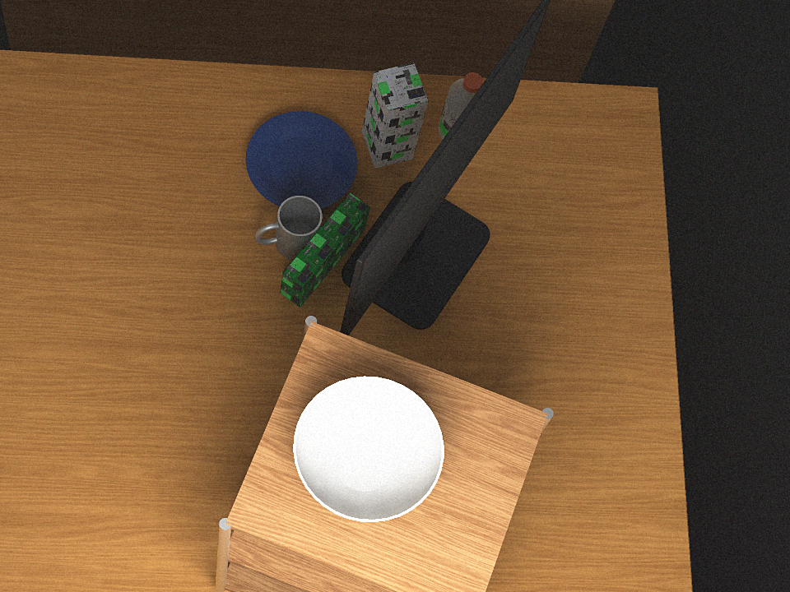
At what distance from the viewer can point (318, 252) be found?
8.252 ft

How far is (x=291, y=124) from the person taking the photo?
2.68 metres

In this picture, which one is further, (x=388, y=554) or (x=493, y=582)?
(x=493, y=582)

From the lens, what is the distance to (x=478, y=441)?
83.20 inches

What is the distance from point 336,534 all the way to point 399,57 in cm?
156.5

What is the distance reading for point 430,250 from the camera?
2.62 metres

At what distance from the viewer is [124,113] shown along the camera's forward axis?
266.3cm

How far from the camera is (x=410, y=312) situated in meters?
2.58

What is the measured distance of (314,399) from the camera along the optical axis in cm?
203.9

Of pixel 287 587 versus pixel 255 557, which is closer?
pixel 255 557

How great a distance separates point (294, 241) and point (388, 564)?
0.67m

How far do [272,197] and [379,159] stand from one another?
18.6 centimetres

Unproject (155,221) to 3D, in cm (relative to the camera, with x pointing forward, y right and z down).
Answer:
(259.8, -38.2, -11.9)

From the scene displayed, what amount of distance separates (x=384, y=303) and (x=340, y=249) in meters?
0.11

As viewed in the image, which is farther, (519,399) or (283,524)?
(519,399)

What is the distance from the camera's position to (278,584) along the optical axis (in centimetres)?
239.0

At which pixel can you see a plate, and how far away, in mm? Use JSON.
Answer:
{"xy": [301, 159], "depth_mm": 2665}

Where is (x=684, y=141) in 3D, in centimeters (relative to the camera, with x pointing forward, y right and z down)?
(348.5, 62.0, -33.2)

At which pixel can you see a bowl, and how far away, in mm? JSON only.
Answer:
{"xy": [368, 449], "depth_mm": 2088}
